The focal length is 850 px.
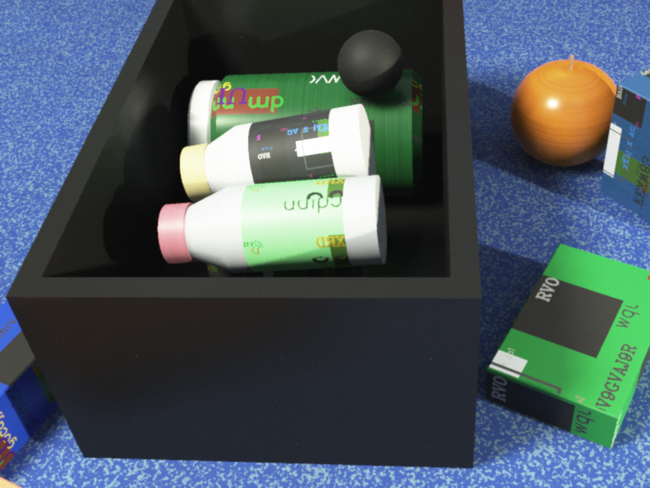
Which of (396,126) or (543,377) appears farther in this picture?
(396,126)

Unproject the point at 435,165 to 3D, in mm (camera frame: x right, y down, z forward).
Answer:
(78, -55, 593)

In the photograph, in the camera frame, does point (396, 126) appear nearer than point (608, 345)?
No

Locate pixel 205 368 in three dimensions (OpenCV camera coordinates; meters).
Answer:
(-0.054, 0.056, 0.381)

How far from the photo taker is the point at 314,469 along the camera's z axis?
1.388 feet

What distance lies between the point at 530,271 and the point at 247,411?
20.6cm

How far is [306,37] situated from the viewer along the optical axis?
1.922 ft

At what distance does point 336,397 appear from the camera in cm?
38.7

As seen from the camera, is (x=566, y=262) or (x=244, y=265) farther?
(x=566, y=262)

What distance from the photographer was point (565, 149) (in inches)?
21.63

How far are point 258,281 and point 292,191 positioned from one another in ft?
0.210

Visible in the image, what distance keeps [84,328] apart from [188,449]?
3.73 inches

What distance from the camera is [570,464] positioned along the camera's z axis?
413mm

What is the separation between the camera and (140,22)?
803mm

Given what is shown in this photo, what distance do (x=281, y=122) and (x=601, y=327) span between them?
197mm

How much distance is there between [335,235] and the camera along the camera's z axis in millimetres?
392

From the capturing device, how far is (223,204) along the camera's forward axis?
40.4 centimetres
